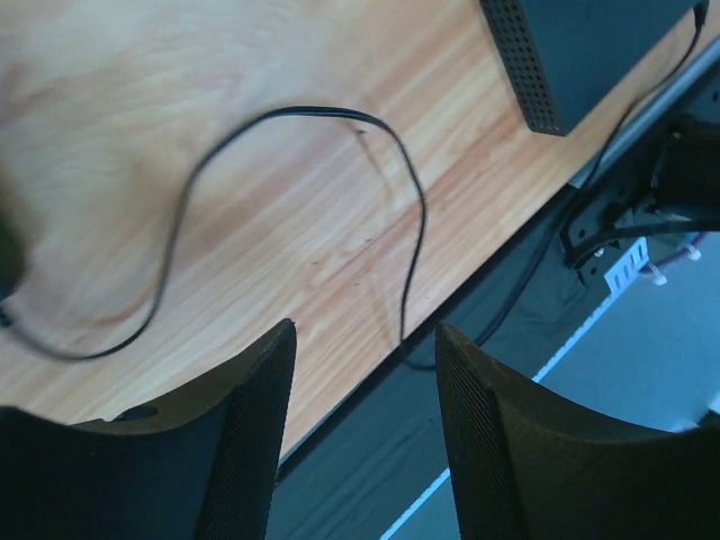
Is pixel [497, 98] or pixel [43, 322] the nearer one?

Pixel [43, 322].

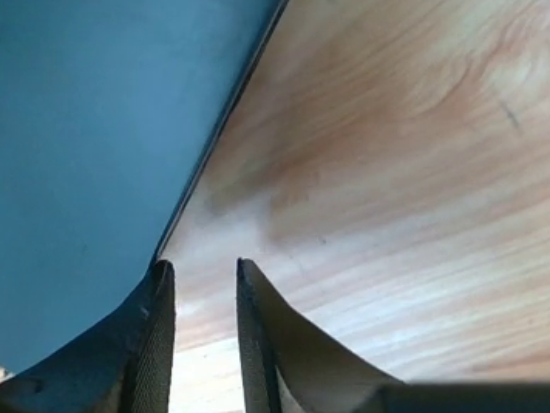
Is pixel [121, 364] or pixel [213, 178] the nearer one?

Pixel [121, 364].

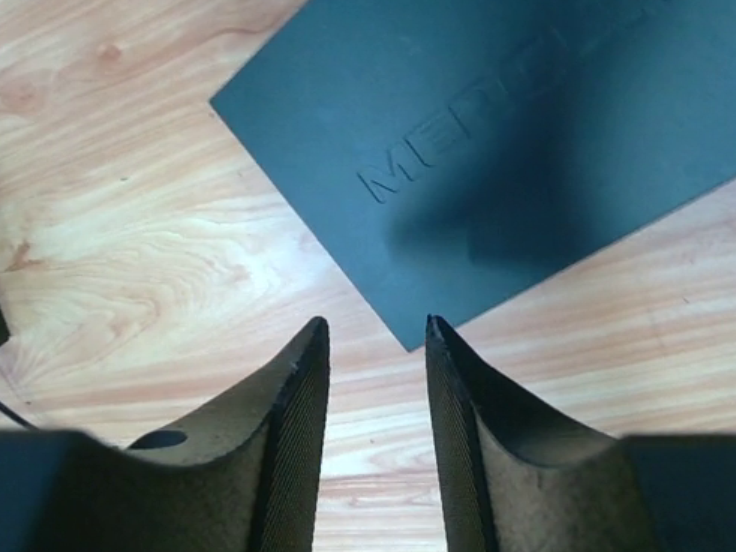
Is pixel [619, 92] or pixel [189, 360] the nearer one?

Pixel [619, 92].

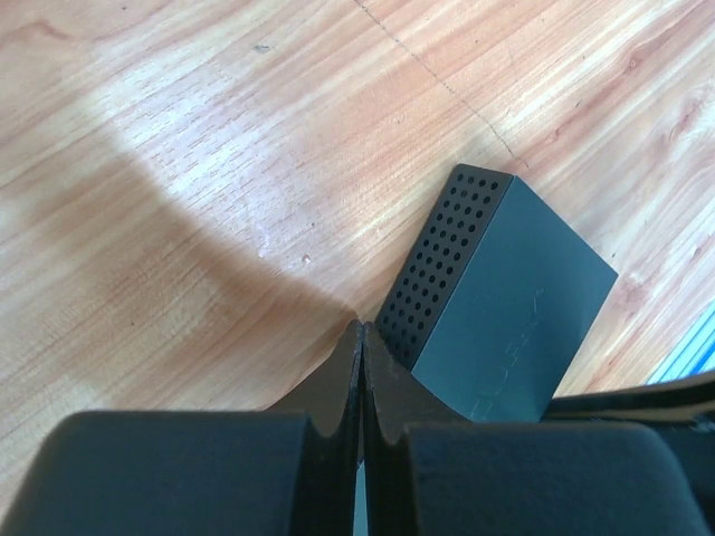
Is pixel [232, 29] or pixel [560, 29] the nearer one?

Pixel [232, 29].

